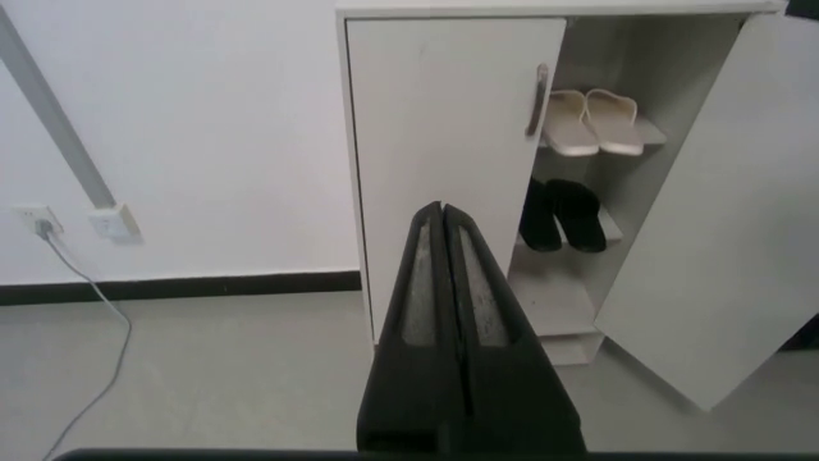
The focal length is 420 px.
Could a parallel gripper set to 10 cm close around the black slipper at [576, 199]?
=> Yes.
what is distance of the small metal handle to the camera
Answer in a sentence.
=> Measured from the camera, the small metal handle is 45.3 cm away.
